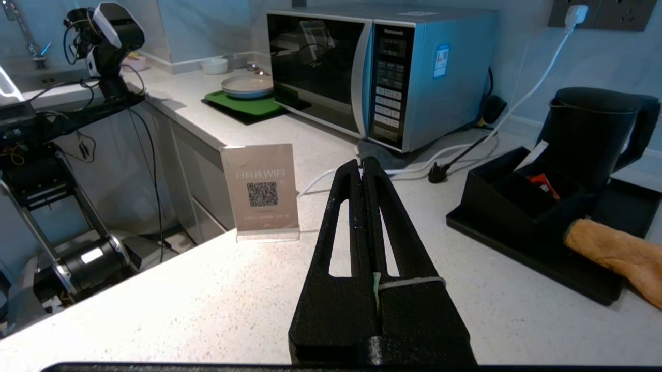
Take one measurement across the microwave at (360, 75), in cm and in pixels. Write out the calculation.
True size ≈ 55.2 cm
Opposite edges: (272, 71), (485, 83)
Apparent size = √((485 − 272)² + (83 − 71)²) = 213 px
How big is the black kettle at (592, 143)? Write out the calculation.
True size ≈ 15.3 cm
Opposite edges: (580, 183), (610, 91)
Apparent size = √((610 − 580)² + (183 − 91)²) = 97 px
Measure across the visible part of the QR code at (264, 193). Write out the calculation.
True size ≈ 4.3 cm
Opposite edges: (249, 195), (277, 193)
Apparent size = √((277 − 249)² + (195 − 193)²) = 28 px
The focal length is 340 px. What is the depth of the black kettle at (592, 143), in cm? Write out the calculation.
Depth = focal length × true size ÷ apparent size = 340 × 15.3 ÷ 97 = 53.6 cm
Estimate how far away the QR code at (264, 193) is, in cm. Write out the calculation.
Depth = focal length × true size ÷ apparent size = 340 × 4.3 ÷ 28 = 52.2 cm
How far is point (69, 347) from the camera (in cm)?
38.4
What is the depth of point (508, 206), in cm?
49.1
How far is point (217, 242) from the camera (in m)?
0.535
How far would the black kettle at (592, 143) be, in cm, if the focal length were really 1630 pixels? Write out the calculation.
Depth = focal length × true size ÷ apparent size = 1630 × 15.3 ÷ 97 = 257.1 cm
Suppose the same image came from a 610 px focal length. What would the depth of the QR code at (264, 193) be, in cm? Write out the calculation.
Depth = focal length × true size ÷ apparent size = 610 × 4.3 ÷ 28 = 93.7 cm
